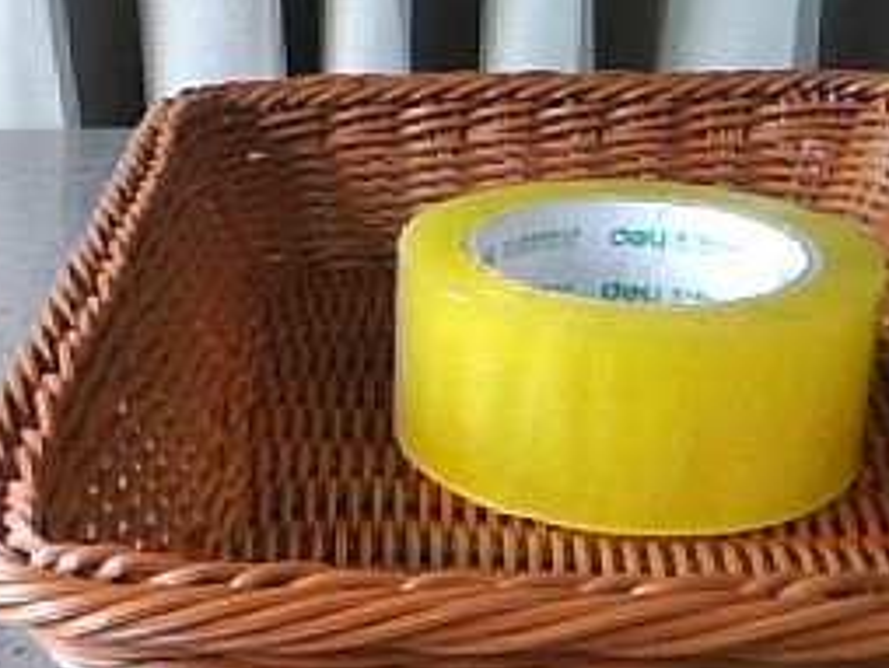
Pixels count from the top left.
closest to cam between the tape located at (635, 354) and the brown basket located at (516, 652)? Answer in a sentence. Answer: Of the brown basket located at (516, 652) and the tape located at (635, 354), the one nearer the lens is the brown basket.
The tape located at (635, 354) width? Answer in a sentence. Answer: The width of the tape located at (635, 354) is 4.2 inches.
